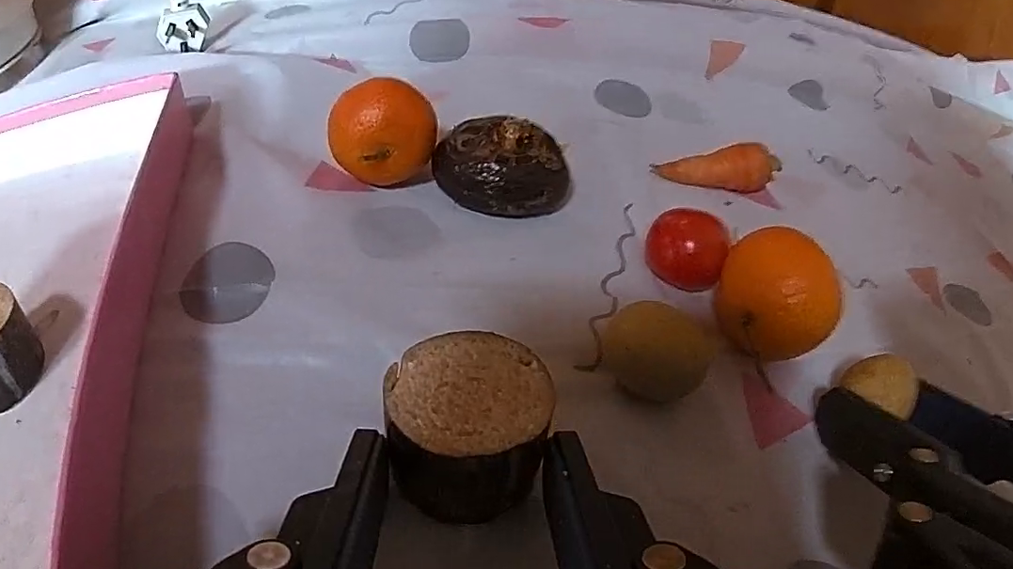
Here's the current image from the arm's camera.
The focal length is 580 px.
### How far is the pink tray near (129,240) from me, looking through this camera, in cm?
13.7 cm.

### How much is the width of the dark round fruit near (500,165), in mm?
48 mm.

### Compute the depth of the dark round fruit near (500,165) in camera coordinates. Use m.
0.188 m.

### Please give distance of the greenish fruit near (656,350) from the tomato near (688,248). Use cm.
5.0 cm.

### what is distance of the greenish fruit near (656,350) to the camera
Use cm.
13.7 cm.

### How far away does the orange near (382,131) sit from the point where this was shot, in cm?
18.6 cm.

